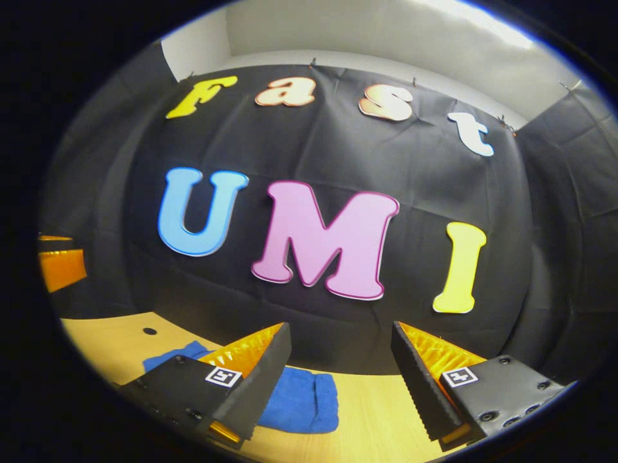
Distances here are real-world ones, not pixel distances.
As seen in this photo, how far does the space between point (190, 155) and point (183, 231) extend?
0.278 m

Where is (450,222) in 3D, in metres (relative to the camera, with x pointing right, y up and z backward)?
(0.394, 0.033, -0.476)

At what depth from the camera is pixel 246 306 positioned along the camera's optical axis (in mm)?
486

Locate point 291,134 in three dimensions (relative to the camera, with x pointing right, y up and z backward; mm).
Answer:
(-61, 329, -557)

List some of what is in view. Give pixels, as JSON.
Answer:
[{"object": "counter", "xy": [378, 418]}]

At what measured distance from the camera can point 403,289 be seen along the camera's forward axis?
17.82 inches

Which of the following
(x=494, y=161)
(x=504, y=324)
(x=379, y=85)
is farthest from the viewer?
(x=379, y=85)

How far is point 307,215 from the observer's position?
48.8 cm

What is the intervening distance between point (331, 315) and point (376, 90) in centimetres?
93.4

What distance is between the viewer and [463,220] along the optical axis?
47.8 cm

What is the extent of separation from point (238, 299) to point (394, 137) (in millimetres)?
709

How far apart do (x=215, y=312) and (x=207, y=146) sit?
1.884 ft

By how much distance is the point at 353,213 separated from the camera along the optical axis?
1.575 feet

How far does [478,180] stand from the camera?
51.0 centimetres

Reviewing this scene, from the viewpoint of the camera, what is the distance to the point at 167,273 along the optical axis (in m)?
0.525

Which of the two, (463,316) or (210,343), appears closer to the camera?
(463,316)

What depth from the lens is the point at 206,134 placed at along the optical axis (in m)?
0.563

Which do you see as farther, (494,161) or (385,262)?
(494,161)
